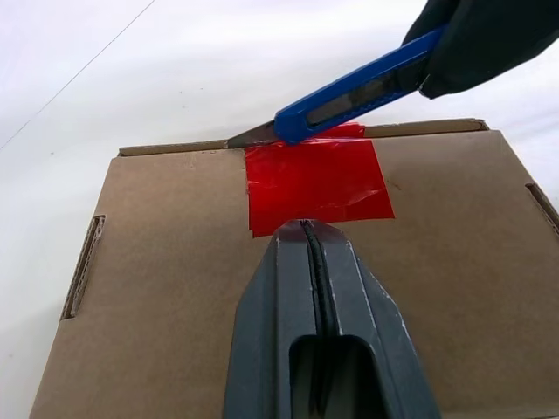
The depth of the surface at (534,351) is 8.4 cm.
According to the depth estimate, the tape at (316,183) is 12.4 cm from the camera.
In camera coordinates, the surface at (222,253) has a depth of 10.4 cm.
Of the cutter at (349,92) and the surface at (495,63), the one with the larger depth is the cutter at (349,92).
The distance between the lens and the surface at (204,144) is 13.8 cm.
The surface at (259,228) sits 11.1 cm from the camera.
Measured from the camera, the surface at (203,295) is 9.5 cm away.
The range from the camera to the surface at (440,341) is 8.8 cm.
